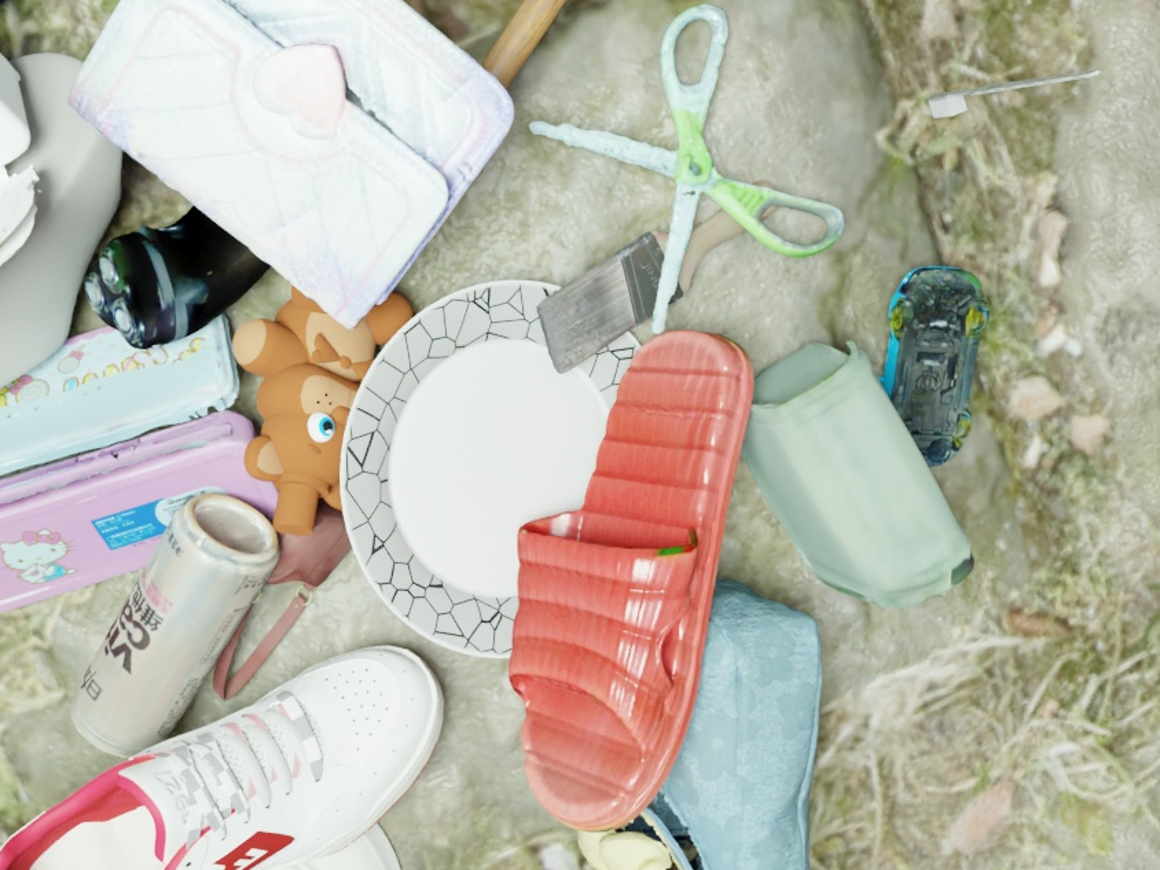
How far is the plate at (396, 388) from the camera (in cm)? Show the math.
Edge pixels: (548, 283), (403, 623)
True span across the view ≈ 18.7 cm
Span in pixels = √((548 − 403)² + (623 − 283)²) = 370 px
Focal length ≈ 1260 px
Distance from the camera = focal length × true span / span in pixels = 1260 × 18.7 / 370 = 63.7 cm
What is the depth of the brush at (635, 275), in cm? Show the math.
Edge pixels: (546, 344), (734, 220)
True span across the view ≈ 11.4 cm
Span in pixels = √((734 − 546)² + (344 − 220)²) = 225 px
Distance from the camera = focal length × true span / span in pixels = 1260 × 11.4 / 225 = 63.8 cm
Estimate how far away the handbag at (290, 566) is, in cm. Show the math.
Edge pixels: (339, 512), (212, 682)
True span across the view ≈ 11.0 cm
Span in pixels = √((339 − 212)² + (682 − 512)²) = 212 px
Distance from the camera = focal length × true span / span in pixels = 1260 × 11.0 / 212 = 65.4 cm
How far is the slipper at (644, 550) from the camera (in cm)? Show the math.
Edge pixels: (666, 332), (571, 827)
True span across the view ≈ 24.0 cm
Span in pixels = √((666 − 571)² + (827 − 332)²) = 504 px
Distance from the camera = focal length × true span / span in pixels = 1260 × 24.0 / 504 = 60.0 cm
